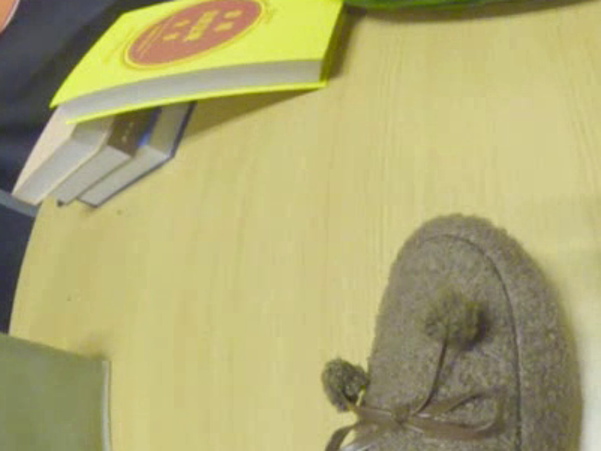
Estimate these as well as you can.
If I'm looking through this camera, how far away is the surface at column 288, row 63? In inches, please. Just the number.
15.7

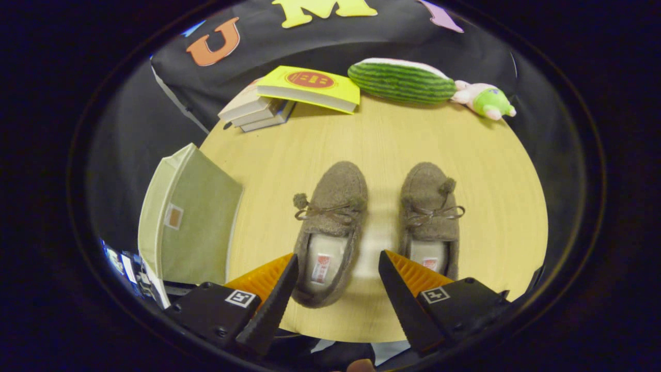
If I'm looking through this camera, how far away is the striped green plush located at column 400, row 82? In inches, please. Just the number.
11.7

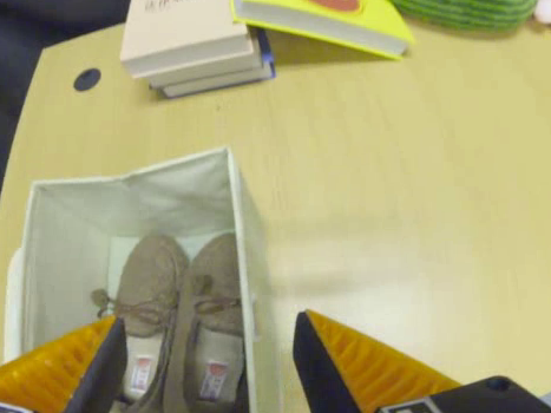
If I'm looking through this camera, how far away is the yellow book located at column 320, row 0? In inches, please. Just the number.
16.8

